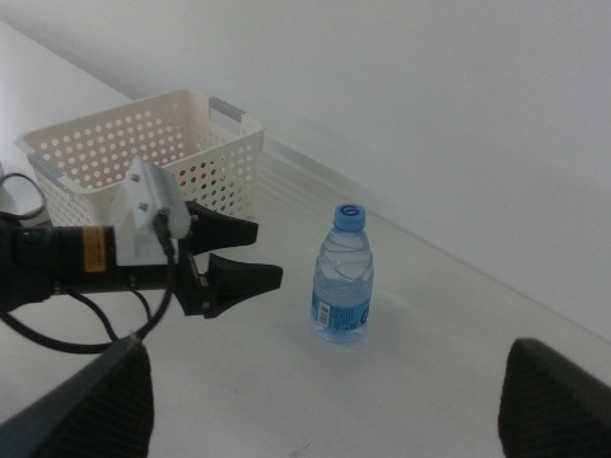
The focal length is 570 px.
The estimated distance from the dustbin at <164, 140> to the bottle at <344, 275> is 41.7 centimeters.
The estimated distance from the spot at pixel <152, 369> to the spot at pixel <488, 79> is 47.9 centimeters.
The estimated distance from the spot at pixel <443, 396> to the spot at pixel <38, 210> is 58.7 centimeters.
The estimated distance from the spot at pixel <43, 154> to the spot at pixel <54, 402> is 71.4 centimeters.
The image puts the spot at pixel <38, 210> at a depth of 79.7 centimeters.
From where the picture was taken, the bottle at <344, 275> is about 58.2 centimeters away.
